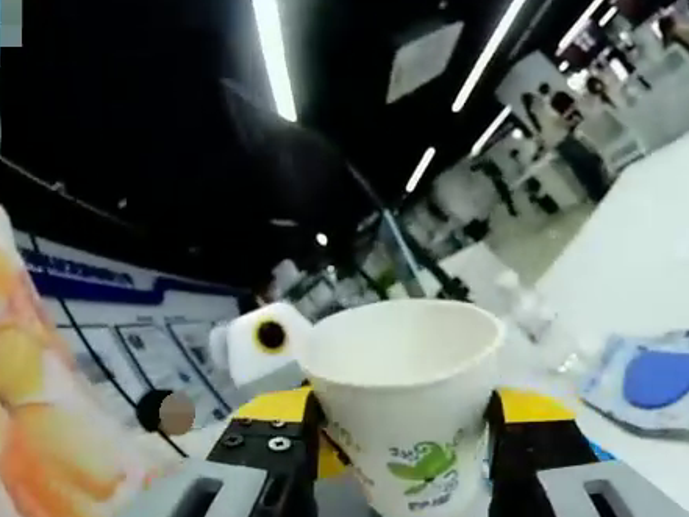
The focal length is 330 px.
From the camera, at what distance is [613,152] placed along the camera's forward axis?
1.948 metres

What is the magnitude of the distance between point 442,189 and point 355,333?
515.8 centimetres

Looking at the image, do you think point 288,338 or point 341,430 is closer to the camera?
point 341,430

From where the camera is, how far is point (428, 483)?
0.086 meters

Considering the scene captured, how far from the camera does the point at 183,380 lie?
2709mm

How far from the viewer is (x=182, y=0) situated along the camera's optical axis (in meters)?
1.372

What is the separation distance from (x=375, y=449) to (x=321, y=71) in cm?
318.9

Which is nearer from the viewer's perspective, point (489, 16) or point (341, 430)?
point (341, 430)

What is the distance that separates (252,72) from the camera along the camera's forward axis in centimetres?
224.0

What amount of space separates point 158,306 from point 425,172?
14.785 ft

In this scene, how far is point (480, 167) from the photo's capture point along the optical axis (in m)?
4.501

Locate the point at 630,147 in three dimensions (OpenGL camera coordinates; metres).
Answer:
(2.203, 0.871, -1.753)

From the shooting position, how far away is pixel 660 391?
0.189 meters

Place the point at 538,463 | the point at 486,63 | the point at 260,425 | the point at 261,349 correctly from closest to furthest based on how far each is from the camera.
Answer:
the point at 538,463, the point at 260,425, the point at 261,349, the point at 486,63

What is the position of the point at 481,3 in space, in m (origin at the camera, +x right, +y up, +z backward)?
(1.415, 2.864, -2.638)

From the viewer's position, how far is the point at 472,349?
0.110m

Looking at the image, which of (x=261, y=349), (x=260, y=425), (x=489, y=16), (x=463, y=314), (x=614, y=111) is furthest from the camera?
(x=489, y=16)

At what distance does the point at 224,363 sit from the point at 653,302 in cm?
52.0

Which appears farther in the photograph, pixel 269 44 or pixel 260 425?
pixel 269 44

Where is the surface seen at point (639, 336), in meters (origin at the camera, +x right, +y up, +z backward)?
(0.353, -0.103, -0.274)

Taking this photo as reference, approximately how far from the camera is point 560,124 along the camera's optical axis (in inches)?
105.19

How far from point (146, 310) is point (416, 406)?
3493mm

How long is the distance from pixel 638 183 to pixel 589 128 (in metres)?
2.088
